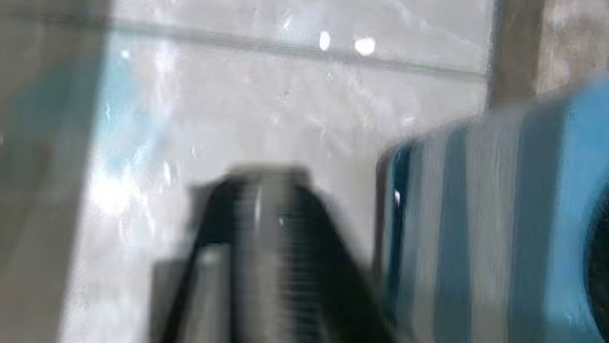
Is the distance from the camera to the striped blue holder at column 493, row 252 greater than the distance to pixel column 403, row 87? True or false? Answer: False
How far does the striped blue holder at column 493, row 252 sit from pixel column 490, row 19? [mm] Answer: 199 mm
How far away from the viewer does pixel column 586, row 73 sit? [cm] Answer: 33.0 cm
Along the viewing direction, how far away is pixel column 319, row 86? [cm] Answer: 33.9 cm
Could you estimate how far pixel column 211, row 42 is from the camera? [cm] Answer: 32.9 cm
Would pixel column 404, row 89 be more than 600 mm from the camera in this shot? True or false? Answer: False
